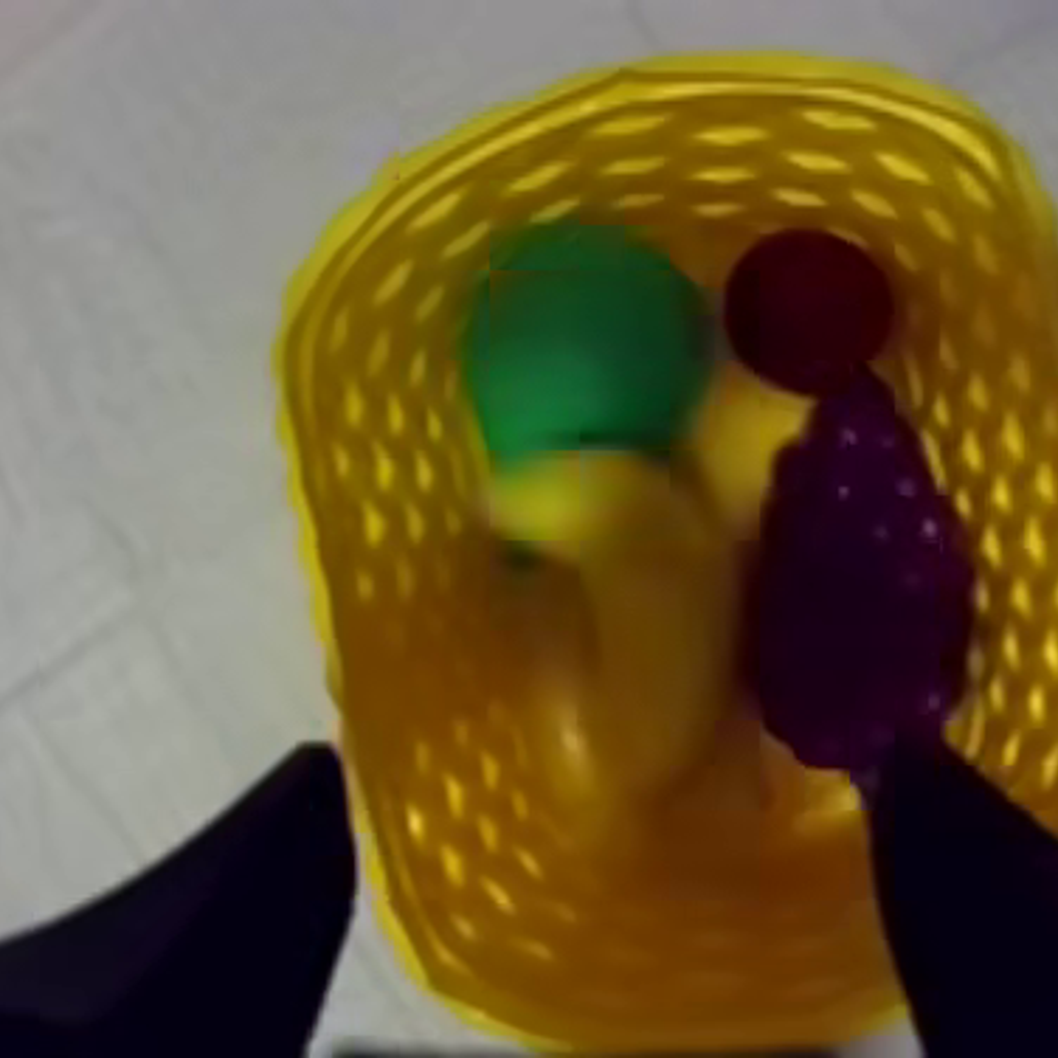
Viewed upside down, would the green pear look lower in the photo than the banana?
Yes.
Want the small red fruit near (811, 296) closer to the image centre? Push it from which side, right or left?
Right.
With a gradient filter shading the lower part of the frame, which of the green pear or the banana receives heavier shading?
The banana.
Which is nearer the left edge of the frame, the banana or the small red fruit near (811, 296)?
The banana.
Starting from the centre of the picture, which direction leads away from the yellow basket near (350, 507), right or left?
Right.
